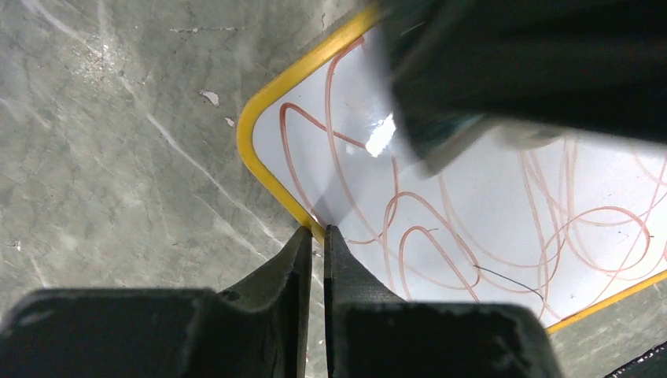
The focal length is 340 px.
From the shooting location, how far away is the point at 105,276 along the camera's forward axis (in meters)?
0.156

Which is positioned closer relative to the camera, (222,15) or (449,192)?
(222,15)

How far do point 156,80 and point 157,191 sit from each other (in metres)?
0.045

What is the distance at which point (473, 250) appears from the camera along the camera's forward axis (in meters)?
0.168

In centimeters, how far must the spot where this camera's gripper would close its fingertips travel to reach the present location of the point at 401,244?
4.1

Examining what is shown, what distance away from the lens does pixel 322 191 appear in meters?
0.145

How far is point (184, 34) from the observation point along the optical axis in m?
0.111

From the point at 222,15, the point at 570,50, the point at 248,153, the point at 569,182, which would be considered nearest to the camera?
the point at 570,50

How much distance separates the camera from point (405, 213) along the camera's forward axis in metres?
0.153

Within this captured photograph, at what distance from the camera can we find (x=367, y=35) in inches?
4.57

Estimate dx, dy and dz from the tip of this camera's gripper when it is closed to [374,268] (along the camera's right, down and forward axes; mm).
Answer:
(26, 21, 18)

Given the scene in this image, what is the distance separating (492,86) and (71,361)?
0.288ft

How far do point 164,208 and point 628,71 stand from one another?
15.1 cm

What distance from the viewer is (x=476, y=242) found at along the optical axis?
16.5 centimetres

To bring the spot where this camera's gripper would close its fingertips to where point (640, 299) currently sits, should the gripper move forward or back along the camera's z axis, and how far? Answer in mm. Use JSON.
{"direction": "forward", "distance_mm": 57}

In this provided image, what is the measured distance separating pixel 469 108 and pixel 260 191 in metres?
0.088

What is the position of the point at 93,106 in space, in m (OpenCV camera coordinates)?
(-0.084, -0.030, 0.119)

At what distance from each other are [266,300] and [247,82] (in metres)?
0.080

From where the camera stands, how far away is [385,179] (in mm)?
144

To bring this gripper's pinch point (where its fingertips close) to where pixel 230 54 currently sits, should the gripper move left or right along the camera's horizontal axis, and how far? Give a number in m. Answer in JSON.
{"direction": "left", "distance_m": 0.029}

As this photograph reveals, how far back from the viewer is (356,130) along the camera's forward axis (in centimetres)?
13.2

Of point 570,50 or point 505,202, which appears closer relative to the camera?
point 570,50

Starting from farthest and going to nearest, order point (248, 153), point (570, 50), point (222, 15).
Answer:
point (248, 153)
point (222, 15)
point (570, 50)

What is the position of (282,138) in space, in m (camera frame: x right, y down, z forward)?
(-0.019, -0.020, 0.132)

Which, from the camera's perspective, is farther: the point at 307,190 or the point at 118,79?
the point at 307,190

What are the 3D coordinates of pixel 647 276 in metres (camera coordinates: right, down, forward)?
(0.180, 0.048, 0.192)

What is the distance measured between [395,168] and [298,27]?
0.065 metres
